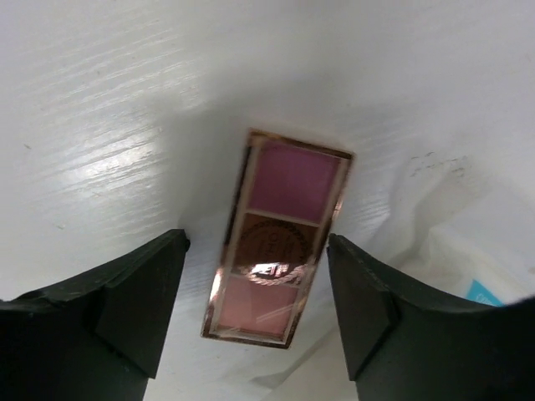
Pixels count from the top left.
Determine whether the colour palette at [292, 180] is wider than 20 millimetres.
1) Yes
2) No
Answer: 1
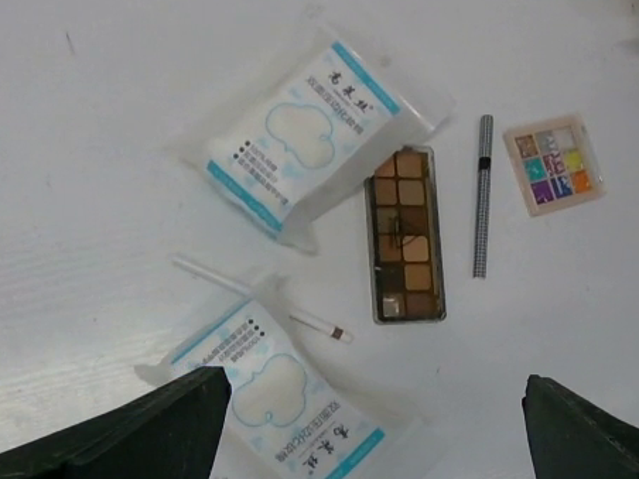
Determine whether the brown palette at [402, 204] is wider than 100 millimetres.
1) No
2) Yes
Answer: 1
